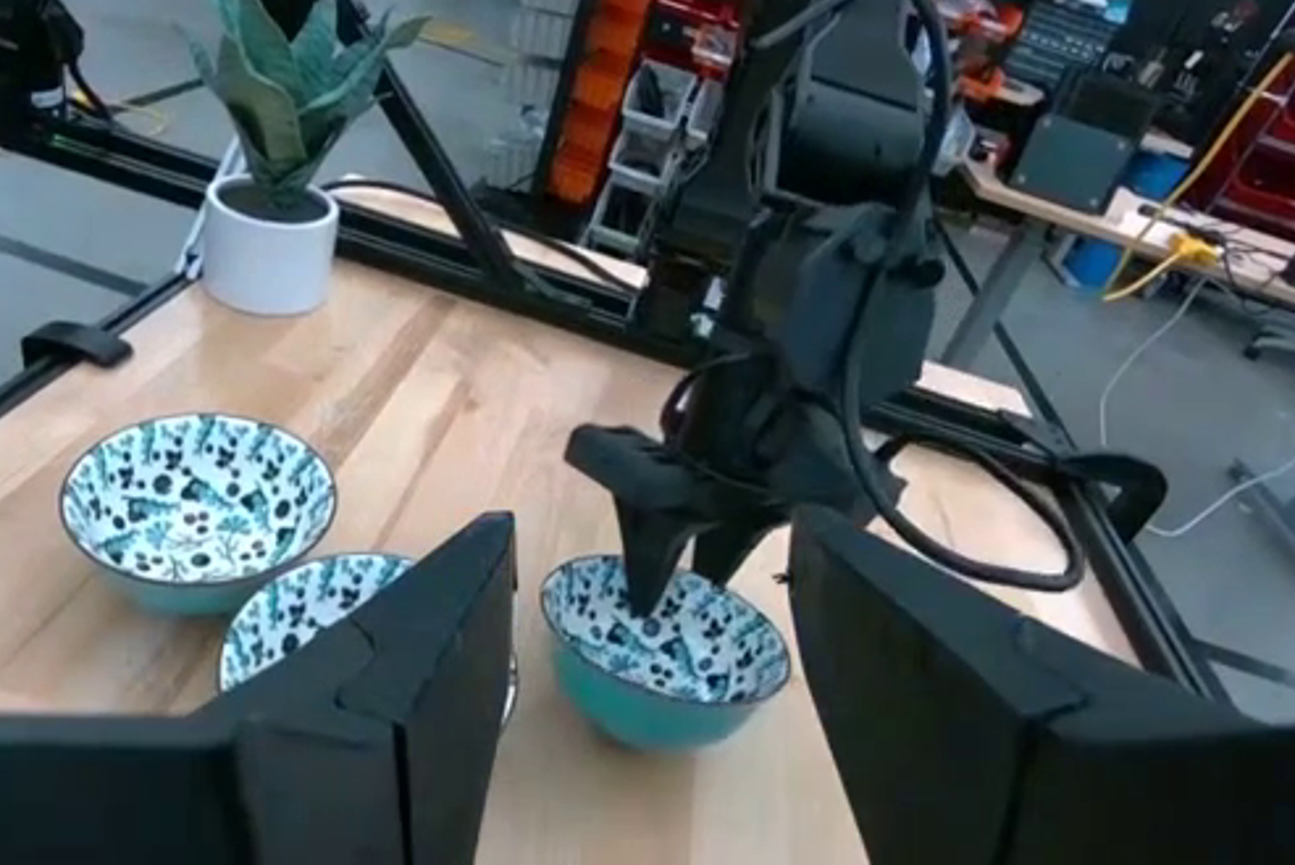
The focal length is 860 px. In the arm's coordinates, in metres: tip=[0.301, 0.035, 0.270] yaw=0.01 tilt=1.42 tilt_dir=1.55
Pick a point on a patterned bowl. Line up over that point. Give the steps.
Patterned bowl: pixel (324, 590)
Going straight down, the gripper lands: below the image
Offset right in the image ~ -0.070 m
Offset up in the image ~ 0.205 m
Image right, in the arm's axes = (cos(yaw), sin(yaw)) = (cos(0.01), sin(0.01)) = (1.000, 0.010)
Image up, in the arm's axes = (-sin(yaw), cos(yaw)) = (-0.010, 1.000)
Move = offset right * image right + offset up * image up = -0.070 * (1.000, 0.010) + 0.205 * (-0.010, 1.000) = (-0.072, 0.204) m
Goal = tip + move = (0.301, 0.035) + (-0.072, 0.204) = (0.229, 0.239) m
Length of the move = sqrt((-0.072)**2 + 0.204**2) = 0.216 m
Lined up before moving (within 0.02 m)? 0.216 >= 0.02, so no
